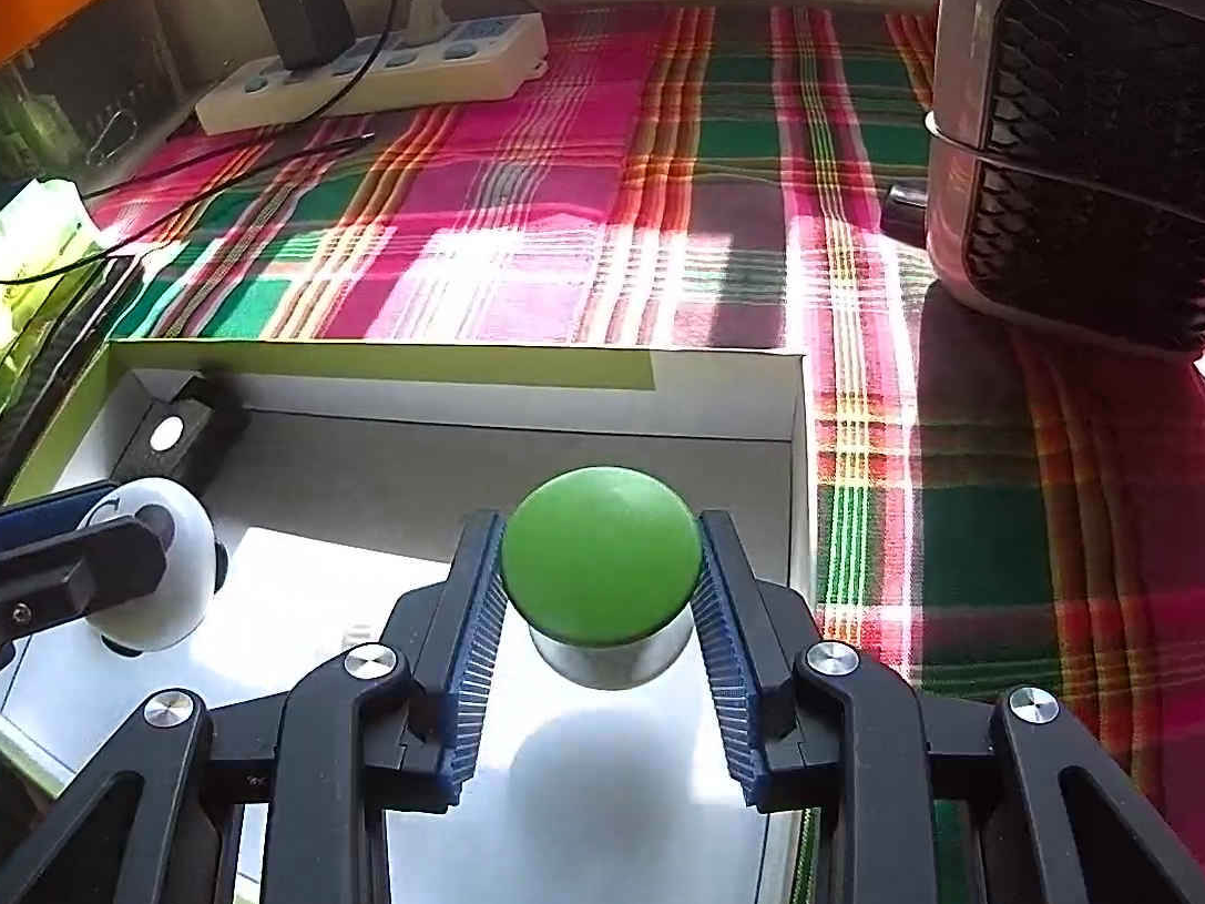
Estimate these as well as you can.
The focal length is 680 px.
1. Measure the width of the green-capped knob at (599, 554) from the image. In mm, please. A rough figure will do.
33
